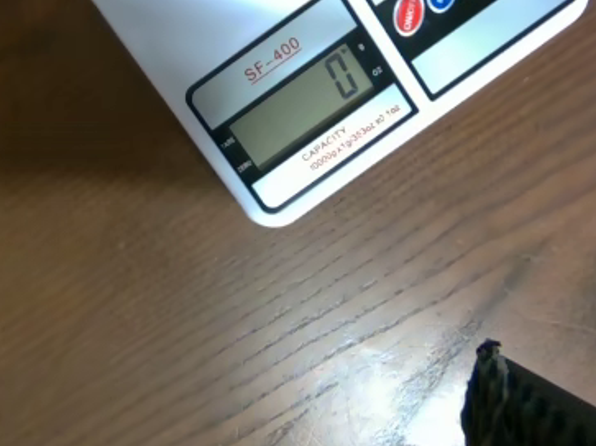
grip width for the display @ (x=330, y=87) = 0.02 m
the display @ (x=330, y=87) end-to-end length = 0.05 m
